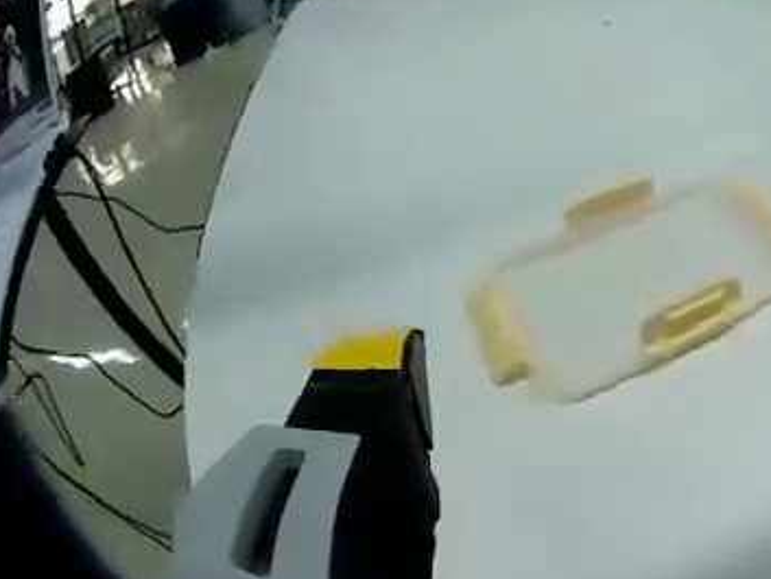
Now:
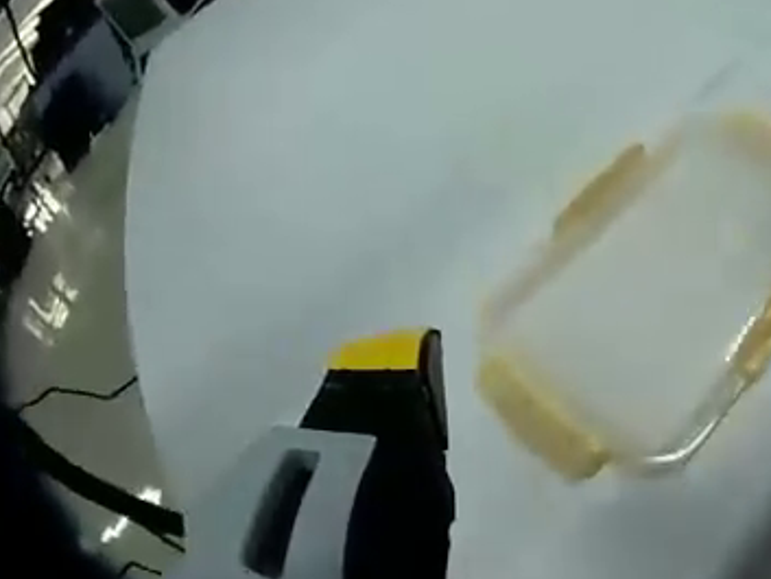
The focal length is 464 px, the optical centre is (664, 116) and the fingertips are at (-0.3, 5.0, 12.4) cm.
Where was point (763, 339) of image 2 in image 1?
[670, 338]
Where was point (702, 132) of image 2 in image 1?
[710, 192]
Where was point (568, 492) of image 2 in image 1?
[491, 387]
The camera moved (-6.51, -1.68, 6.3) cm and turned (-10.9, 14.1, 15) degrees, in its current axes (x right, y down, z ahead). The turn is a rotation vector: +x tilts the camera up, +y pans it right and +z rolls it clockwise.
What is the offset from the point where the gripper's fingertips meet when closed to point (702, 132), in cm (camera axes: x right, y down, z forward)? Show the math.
Match in image 1: (710, 192)
Lens distortion: small
With the camera's turn undone = (710, 192) rotated by (10.9, -14.1, -15) degrees = (603, 104)
Parallax in x = 603 - 702 = -99 px
Pixels from centre = 603 - 664 = -61 px
Depth = (focal length × move right - pixels from centre × move ahead) / parallax = (464 × (-6.51) - (-61) × 6.3) / (-99) = (-3020.64 - (-384.3)) / (-99) = -2636.34 / (-99) = 26.6 cm
Right of the camera = (x - centre x) × depth / focal length = (702 - 664) × 26.6 / 464 = 2.2 cm
Down from the camera = (y - centre y) × depth / focal length = (132 - 116) × 26.6 / 464 = 0.9 cm
Offset = (right, down, depth) - fingertips = (2.2, 0.9, 26.6) - (-0.3, 5.0, 12.4) = (2.5, -4.1, 14.2) cm
Between the fingers? no
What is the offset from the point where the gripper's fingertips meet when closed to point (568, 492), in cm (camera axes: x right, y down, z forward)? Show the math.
Match in image 1: (491, 387)
Lens distortion: too large to triangulate
Depth ≈ 13.1 cm
Right of the camera ≈ -3.7 cm
Down from the camera ≈ 14.4 cm
Offset = (right, down, depth) - fingertips = (-3.7, 14.4, 13.1) - (-0.3, 5.0, 12.4) = (-3.4, 9.4, 0.7) cm
Between the fingers? no
